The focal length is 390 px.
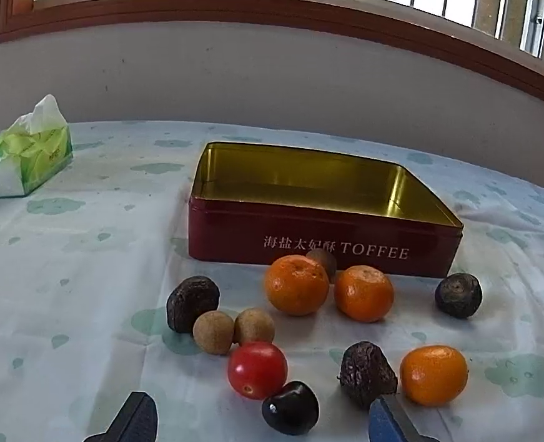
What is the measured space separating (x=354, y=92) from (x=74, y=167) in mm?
608

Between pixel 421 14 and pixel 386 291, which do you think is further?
pixel 421 14

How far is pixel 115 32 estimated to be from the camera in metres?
0.75

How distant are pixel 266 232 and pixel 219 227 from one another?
36 millimetres

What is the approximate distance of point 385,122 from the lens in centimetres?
85.2

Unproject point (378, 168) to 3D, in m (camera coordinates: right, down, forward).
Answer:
(0.131, -0.068, 0.461)

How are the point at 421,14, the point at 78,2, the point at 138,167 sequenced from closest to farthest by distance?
the point at 138,167 < the point at 78,2 < the point at 421,14

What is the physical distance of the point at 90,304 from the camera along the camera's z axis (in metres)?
0.23

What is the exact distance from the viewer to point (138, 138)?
0.60 metres

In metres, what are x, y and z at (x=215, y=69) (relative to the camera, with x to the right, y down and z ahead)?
(-0.119, -0.341, 0.801)

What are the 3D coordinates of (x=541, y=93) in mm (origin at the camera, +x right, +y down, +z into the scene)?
(699, -377, 796)

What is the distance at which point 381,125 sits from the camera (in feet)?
2.81

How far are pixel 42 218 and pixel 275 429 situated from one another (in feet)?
1.02

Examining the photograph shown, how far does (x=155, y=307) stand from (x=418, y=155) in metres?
0.65

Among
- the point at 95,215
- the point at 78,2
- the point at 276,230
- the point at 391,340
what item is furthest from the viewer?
the point at 78,2

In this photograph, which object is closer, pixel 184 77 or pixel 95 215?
pixel 95 215

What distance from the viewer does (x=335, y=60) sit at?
0.80 m

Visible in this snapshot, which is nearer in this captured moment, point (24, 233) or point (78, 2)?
point (24, 233)

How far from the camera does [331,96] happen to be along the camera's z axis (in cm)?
83.0

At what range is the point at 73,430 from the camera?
0.487ft

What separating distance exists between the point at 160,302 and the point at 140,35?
0.73m

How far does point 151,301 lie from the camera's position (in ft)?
0.81

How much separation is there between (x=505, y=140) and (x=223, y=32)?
73.1cm
